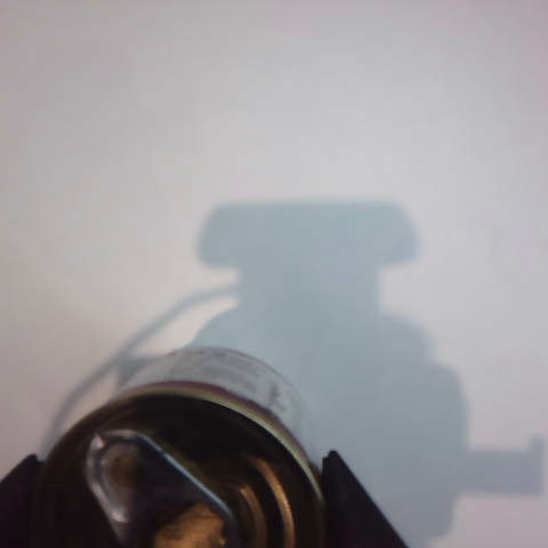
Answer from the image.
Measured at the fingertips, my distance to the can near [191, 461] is 0.01 m.
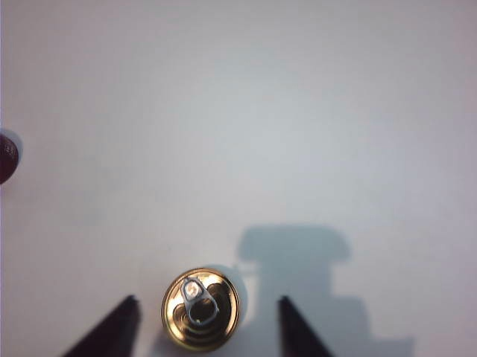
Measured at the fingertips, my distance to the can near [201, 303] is 0.15 m.
